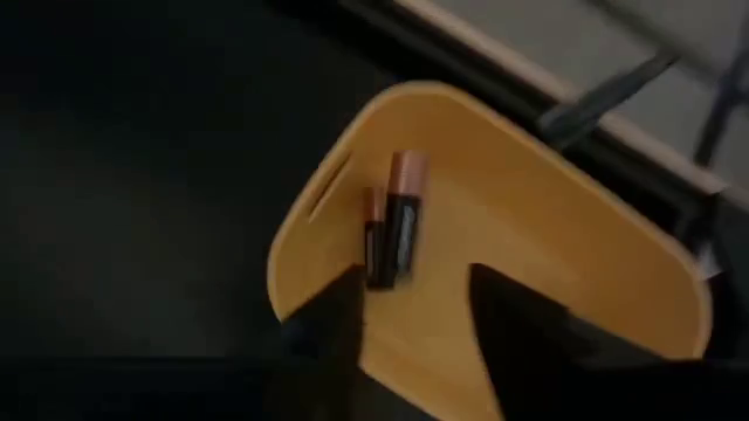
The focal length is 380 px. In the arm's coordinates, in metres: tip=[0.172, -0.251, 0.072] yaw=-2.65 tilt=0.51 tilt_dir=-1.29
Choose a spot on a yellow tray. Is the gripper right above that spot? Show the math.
Yellow tray: pixel (550, 269)
Spot straight below the gripper: (396, 273)
Gap right in the image ≈ 0.077 m
Gap up in the image ≈ 0.001 m
Image right, in the arm's axes = (cos(yaw), sin(yaw)) = (cos(-2.65), sin(-2.65)) = (-0.882, -0.472)
Image up, in the arm's axes = (-sin(yaw), cos(yaw)) = (0.472, -0.882)
Move = gap right · image right + gap up · image up = 0.077 · (-0.882, -0.472) + 0.001 · (0.472, -0.882) = (-0.067, -0.037) m
Target = tip + move = (0.172, -0.251) + (-0.067, -0.037) = (0.105, -0.288) m
Distance to move = √((-0.067)² + (-0.037)²) = 0.077 m
Lined up (within 0.02 m)? 0.077 ≥ 0.02, so no
